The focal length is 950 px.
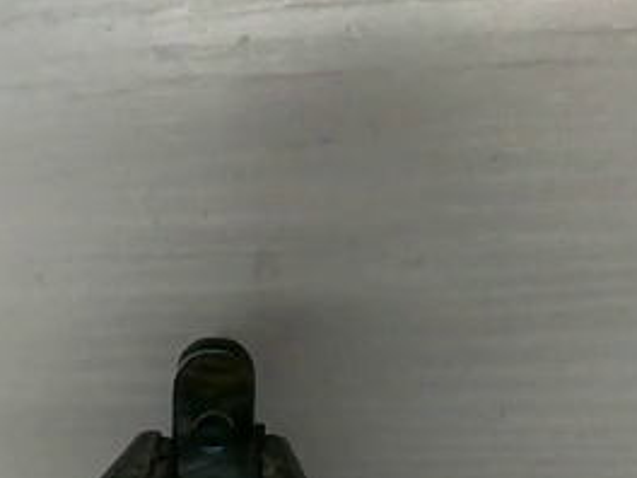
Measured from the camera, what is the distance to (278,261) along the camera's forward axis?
0.147 m

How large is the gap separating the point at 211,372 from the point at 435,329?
3.6 centimetres

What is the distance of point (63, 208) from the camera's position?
14.6 cm

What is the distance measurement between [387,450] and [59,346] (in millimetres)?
56

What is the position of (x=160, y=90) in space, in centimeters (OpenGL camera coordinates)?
(-2.4, 2.2, -14.2)

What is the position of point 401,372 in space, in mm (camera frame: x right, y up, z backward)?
(13, -21, -150)

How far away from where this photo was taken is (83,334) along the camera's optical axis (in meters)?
0.151

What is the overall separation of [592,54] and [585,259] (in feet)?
0.097

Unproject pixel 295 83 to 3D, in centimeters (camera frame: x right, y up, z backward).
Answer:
(-0.4, 2.2, -14.2)

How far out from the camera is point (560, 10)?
13.9 centimetres

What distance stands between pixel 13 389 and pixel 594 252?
95mm

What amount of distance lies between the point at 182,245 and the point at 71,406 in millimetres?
34

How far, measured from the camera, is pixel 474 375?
150mm

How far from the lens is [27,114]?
0.144 metres

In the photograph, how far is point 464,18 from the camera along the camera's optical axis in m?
0.139

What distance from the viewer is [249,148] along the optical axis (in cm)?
14.4

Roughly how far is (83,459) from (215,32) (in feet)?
0.239

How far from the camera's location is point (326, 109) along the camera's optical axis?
14.2 centimetres
